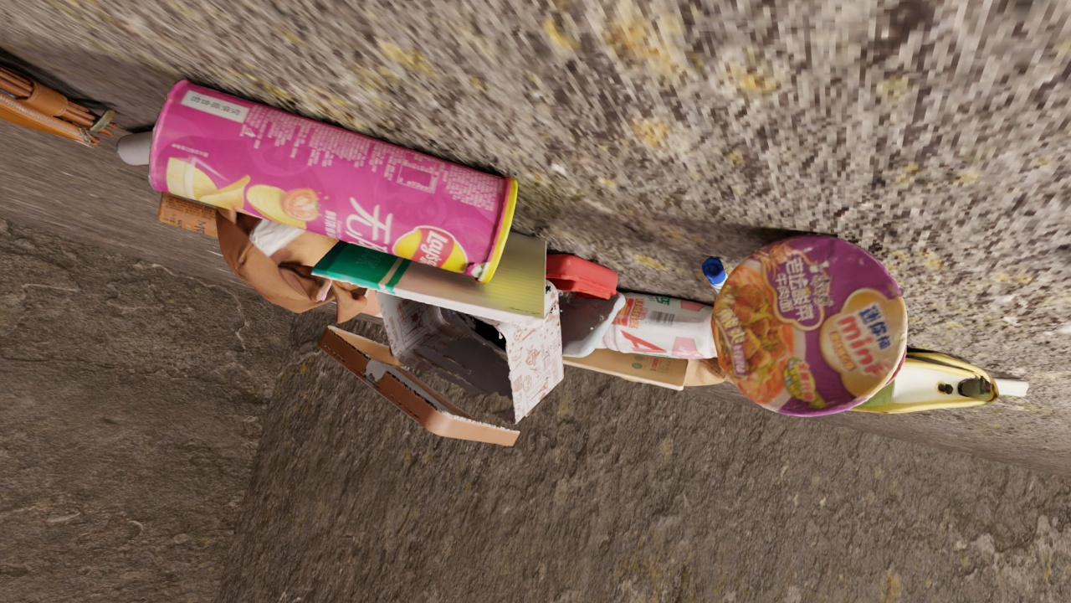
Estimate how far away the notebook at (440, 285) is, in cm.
57.2
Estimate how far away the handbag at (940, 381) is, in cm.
82.0
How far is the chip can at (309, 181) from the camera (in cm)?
48.2
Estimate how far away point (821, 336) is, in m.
0.455
